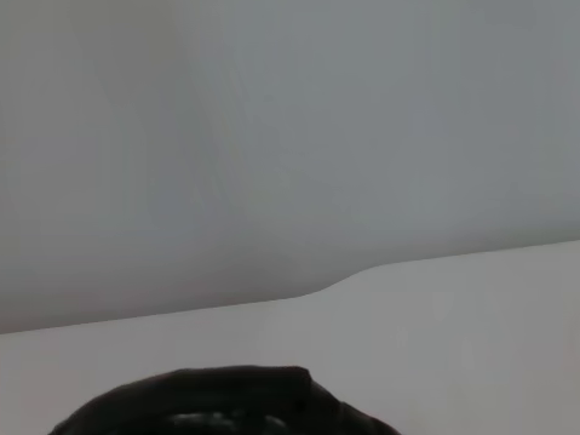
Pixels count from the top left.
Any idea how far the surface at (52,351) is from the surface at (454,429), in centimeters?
Approx. 26 cm.
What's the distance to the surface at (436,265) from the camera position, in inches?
Approx. 19 in.
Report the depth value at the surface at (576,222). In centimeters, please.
Approx. 47 cm.
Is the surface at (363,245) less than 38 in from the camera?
Yes.
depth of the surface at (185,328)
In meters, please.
Approx. 0.46 m.
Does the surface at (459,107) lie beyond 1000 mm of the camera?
No.
